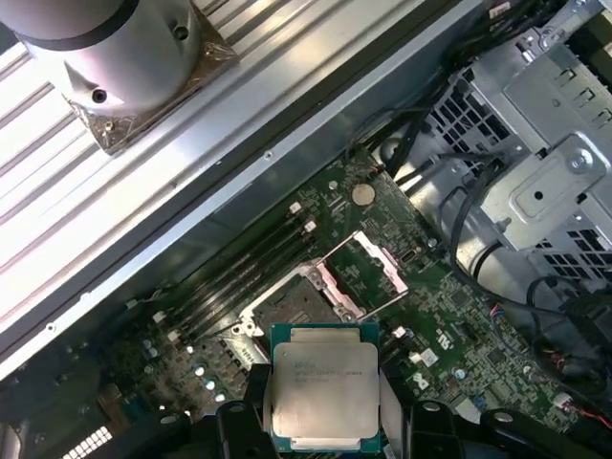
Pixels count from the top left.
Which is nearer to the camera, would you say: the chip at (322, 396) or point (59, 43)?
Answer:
chip at (322, 396)
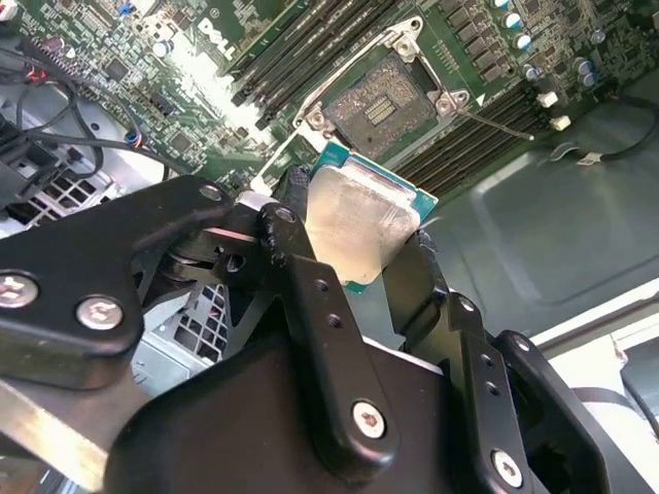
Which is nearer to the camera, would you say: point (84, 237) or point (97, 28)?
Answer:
point (84, 237)
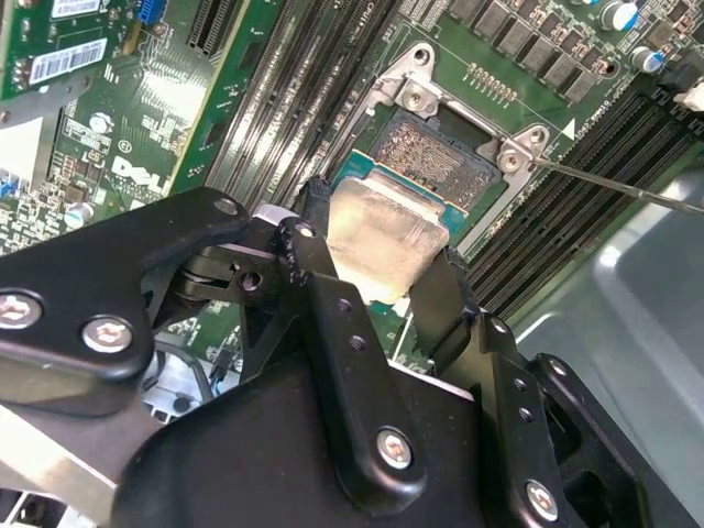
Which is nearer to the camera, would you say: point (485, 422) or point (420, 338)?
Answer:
point (485, 422)
